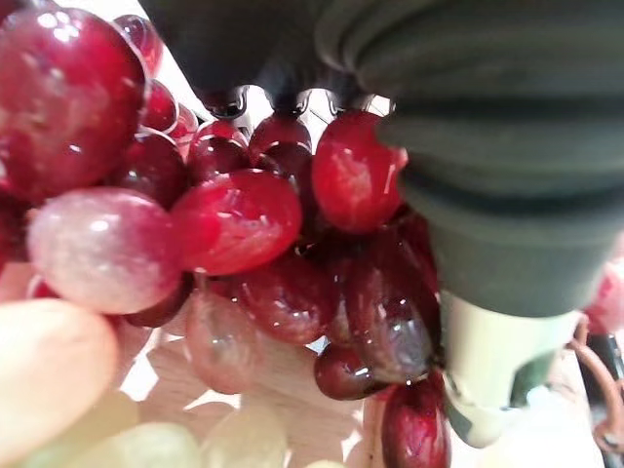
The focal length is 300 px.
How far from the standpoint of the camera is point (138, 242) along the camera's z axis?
0.06 m

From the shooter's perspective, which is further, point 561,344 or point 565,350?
point 565,350

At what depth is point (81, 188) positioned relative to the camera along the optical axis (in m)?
0.07

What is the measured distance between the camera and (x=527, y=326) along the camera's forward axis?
6.0 cm

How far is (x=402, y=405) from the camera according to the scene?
86mm

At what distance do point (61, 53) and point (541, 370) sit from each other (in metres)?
0.11

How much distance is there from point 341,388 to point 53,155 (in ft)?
0.28

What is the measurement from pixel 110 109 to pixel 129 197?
1.7cm

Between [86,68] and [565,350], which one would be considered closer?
[86,68]

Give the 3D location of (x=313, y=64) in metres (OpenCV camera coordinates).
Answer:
(-0.001, -0.045, 0.073)

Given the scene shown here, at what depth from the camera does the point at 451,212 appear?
0.05 m

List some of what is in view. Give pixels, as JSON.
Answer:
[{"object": "red grapes", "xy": [234, 220]}]

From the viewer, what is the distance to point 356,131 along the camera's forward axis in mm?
72

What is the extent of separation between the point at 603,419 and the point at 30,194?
0.18 meters

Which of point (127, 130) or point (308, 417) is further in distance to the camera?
point (308, 417)

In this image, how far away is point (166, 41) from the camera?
0.234ft

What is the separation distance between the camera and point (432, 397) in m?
0.08

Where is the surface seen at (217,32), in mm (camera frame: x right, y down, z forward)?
(-21, -47, 65)
